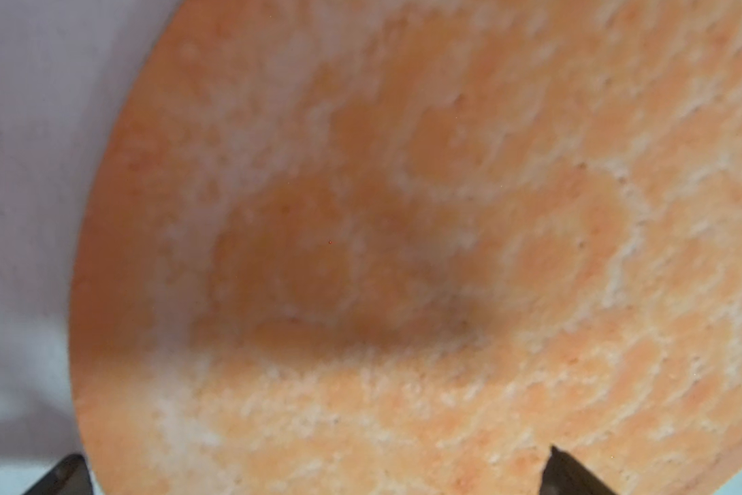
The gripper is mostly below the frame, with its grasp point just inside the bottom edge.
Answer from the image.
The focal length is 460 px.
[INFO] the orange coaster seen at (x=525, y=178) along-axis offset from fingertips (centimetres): 2
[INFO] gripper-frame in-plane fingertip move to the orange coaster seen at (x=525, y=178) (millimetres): right by 43; up by 55
